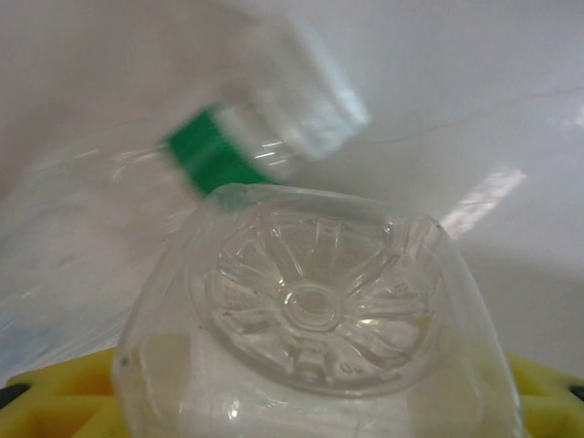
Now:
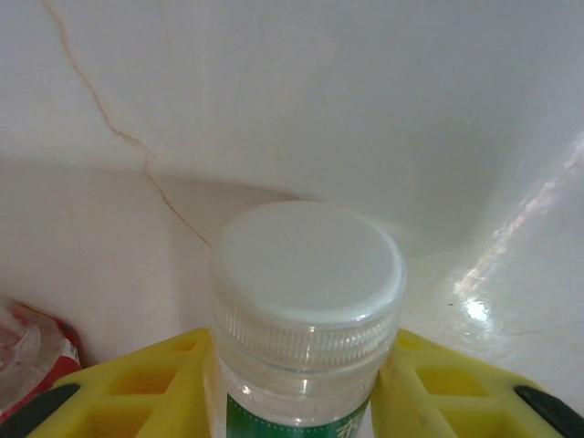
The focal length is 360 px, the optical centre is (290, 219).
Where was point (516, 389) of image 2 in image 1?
on the gripper
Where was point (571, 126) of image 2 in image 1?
out of view
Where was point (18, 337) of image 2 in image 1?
out of view
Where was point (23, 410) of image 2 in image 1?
on the gripper
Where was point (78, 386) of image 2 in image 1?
on the gripper
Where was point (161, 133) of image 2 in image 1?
out of view
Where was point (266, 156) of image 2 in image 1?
out of view
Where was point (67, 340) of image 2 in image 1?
out of view
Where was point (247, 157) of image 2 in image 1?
out of view
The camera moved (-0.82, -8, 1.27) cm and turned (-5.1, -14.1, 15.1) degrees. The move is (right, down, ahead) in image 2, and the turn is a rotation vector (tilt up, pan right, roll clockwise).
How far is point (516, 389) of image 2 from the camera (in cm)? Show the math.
Same point in image 1: it moves with the camera, so can't triangulate
Depth ≈ 6.3 cm
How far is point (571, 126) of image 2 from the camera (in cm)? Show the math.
Same point in image 1: out of view, so can't triangulate
Depth ≈ 6.3 cm
